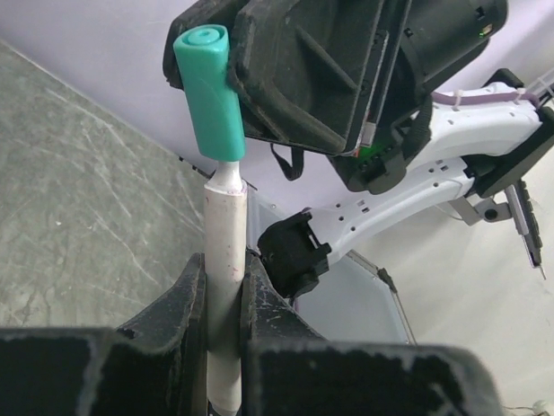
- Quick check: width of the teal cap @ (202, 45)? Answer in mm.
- I'd put it at 11 mm.
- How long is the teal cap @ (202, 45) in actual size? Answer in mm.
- I'd put the teal cap @ (202, 45) at 31 mm.
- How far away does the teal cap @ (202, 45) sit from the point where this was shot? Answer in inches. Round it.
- Looks like 3 in.
